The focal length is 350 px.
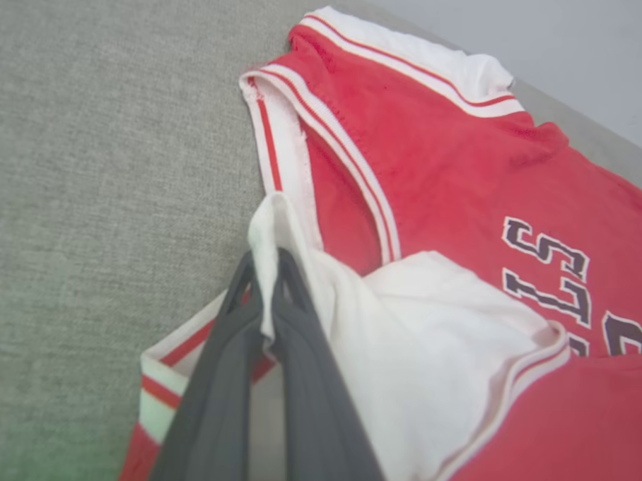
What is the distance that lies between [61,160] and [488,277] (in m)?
0.187

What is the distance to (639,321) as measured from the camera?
0.748 ft

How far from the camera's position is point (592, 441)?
0.151 metres

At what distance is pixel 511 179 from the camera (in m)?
0.231

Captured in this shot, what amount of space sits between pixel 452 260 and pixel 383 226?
3.9cm

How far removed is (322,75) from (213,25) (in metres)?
0.066

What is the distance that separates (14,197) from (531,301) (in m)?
0.222

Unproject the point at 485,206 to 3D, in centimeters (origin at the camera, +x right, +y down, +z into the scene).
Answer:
(8.7, -1.8, 19.7)

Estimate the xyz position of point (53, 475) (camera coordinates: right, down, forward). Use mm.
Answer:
(-66, 59, 78)

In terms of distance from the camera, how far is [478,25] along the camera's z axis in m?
0.501

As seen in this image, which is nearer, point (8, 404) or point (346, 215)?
point (8, 404)

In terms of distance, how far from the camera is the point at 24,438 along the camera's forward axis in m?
0.077

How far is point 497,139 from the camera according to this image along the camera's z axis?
22.4cm

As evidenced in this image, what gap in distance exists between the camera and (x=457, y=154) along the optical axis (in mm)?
199

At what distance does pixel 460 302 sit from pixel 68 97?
170 mm

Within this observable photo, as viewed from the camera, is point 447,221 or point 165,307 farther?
point 447,221

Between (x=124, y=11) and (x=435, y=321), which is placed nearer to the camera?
(x=435, y=321)

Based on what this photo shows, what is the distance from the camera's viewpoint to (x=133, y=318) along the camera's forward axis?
0.328 ft

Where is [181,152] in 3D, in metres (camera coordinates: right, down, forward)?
(-0.056, -0.035, 0.133)

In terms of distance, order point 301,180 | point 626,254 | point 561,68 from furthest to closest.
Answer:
point 561,68, point 626,254, point 301,180

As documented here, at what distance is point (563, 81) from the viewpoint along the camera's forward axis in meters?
0.596

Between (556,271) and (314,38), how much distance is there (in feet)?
0.615

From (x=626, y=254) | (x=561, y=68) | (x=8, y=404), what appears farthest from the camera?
(x=561, y=68)
